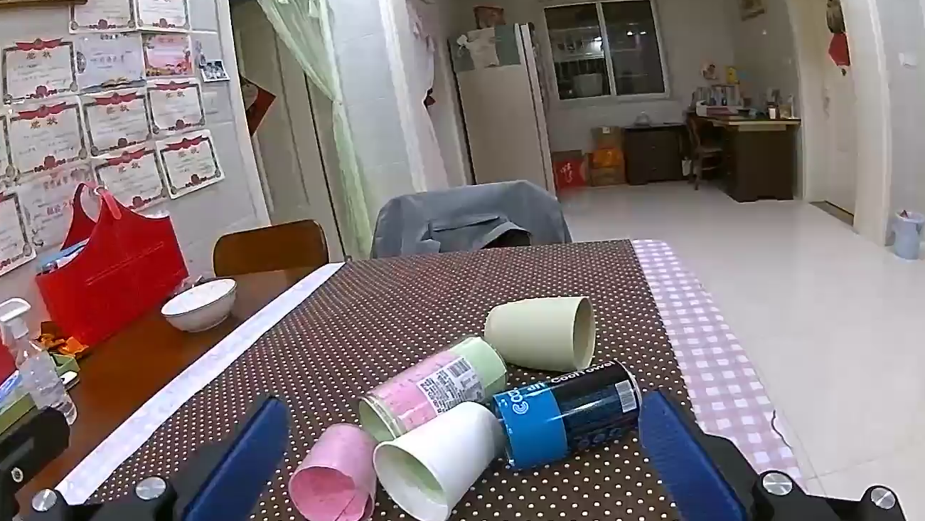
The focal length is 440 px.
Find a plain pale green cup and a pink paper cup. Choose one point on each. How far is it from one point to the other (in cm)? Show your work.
Plain pale green cup: pixel (546, 334), depth ≈ 42.6 cm
Pink paper cup: pixel (333, 482), depth ≈ 29.5 cm
Offset in the image plane ≈ 20.5 cm
Depth offset = 42.6 - 29.5 = 13.1 cm
Total distance = √(offset in the image plane² + depth offset²) = √(20.5² + 13.1²) = 24.3 cm
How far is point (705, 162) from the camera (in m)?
3.988
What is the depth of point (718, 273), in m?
2.173
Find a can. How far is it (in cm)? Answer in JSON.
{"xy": [577, 411], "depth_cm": 31.3}
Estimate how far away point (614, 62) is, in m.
4.551
